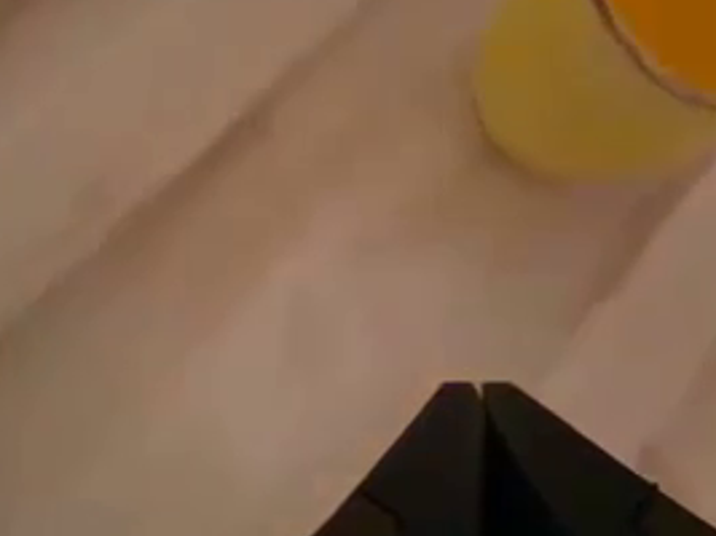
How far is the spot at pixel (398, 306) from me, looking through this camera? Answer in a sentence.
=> The depth of the spot at pixel (398, 306) is 0.298 meters.
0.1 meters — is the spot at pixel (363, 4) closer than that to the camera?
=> No.
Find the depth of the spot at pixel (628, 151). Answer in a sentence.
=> The z-distance from the camera to the spot at pixel (628, 151) is 0.268 meters.
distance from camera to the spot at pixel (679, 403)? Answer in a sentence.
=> The spot at pixel (679, 403) is at a depth of 0.320 meters.
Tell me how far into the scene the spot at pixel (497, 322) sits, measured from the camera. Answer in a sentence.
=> The z-distance from the camera to the spot at pixel (497, 322) is 0.307 meters.
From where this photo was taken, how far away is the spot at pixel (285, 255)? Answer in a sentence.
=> The depth of the spot at pixel (285, 255) is 0.291 meters.
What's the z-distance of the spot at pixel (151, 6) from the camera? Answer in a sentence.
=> The spot at pixel (151, 6) has a depth from the camera of 0.295 meters.
